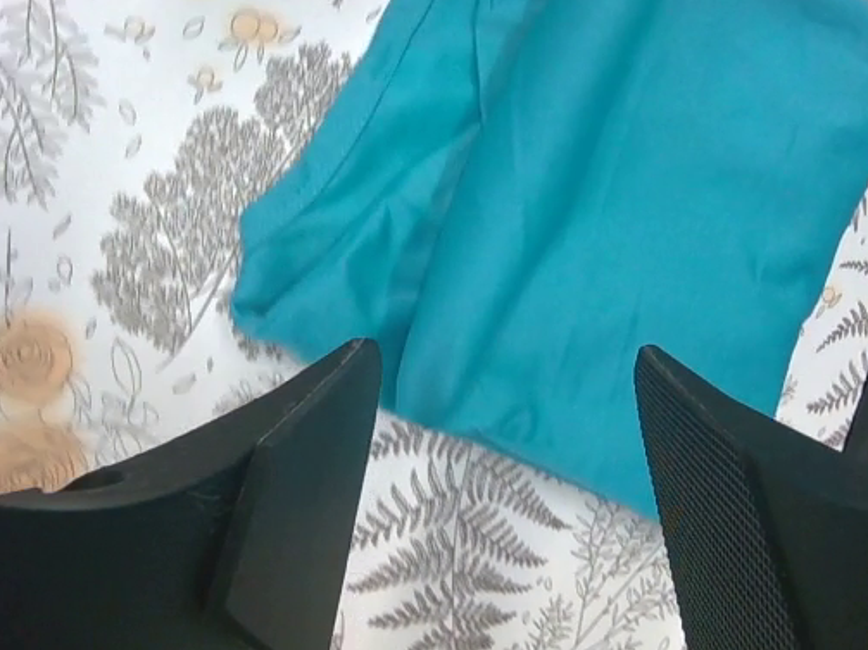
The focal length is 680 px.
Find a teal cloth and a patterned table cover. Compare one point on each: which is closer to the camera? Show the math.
Teal cloth: at (637, 171), depth ~ 26.6 cm
Patterned table cover: at (173, 11), depth ~ 24.1 cm
Comparison: 24.1 < 26.6
Closer to the camera: patterned table cover
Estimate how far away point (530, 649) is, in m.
0.291
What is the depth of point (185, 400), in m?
0.248
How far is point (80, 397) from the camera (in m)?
0.237
